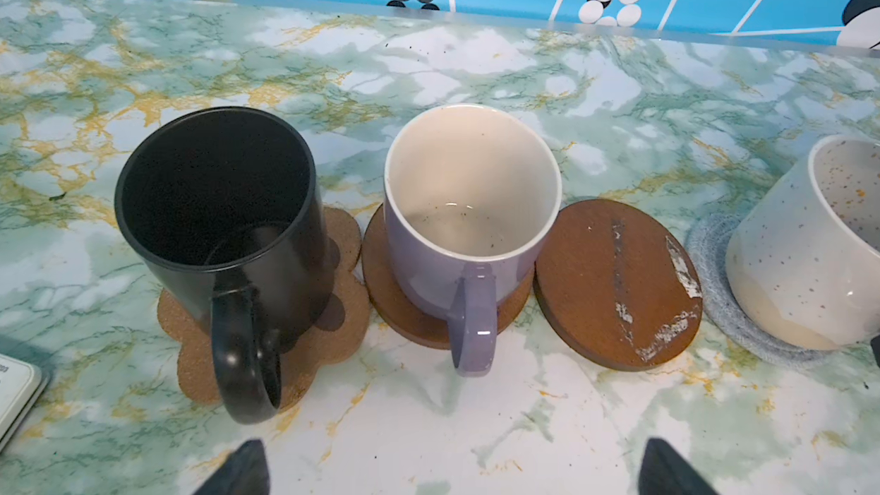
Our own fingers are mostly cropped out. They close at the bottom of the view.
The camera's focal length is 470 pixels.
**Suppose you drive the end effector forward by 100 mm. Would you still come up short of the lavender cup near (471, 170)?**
Yes

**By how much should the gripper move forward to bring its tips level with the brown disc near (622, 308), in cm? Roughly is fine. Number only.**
17

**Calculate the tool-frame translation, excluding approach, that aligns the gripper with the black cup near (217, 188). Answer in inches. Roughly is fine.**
5 to the left, 1 down

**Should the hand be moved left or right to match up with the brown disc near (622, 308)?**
right

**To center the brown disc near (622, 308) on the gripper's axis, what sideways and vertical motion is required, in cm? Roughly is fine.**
11 to the right, 10 down

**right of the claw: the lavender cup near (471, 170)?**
Yes

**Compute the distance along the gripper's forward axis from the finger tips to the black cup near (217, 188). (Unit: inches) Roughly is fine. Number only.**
6

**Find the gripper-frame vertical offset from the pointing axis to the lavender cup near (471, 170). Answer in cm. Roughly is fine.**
3 down

